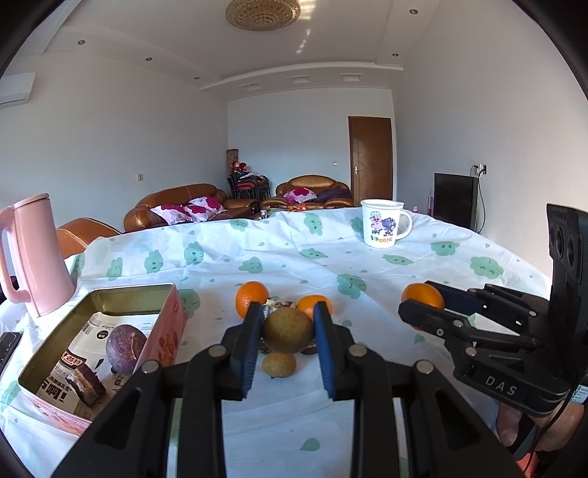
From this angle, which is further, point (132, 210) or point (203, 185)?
point (203, 185)

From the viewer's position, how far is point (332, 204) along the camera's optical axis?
351.3 cm

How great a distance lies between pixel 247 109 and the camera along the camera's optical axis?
13.682 ft

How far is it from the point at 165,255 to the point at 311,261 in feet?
1.01

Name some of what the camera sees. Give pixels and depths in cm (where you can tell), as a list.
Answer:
- open rectangular pink tin box [166,337]: 18.3 cm
- round brownish-green kiwi-like fruit [289,330]: 10.4 cm
- white cartoon-printed mug [382,228]: 45.3 cm
- small tan round fruit [278,364]: 16.9 cm
- pink plastic kettle [35,253]

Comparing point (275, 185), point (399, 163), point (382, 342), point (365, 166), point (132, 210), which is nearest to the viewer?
point (382, 342)

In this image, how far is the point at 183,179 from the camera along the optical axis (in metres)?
3.28

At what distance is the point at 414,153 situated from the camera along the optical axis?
298.9 centimetres

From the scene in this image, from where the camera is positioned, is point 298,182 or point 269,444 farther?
point 298,182

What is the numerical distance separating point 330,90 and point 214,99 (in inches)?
94.53

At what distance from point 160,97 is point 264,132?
2.37 meters

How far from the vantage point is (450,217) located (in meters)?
1.56

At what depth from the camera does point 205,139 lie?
371.7 cm

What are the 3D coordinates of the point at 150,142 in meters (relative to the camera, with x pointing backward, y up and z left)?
(-2.464, 1.531, 1.930)

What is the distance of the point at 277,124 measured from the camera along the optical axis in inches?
163.73

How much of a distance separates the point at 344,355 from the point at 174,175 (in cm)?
367.0

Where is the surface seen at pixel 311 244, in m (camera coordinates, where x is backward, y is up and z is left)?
(-0.508, 0.017, -0.054)

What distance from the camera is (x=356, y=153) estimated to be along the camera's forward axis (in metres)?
4.07
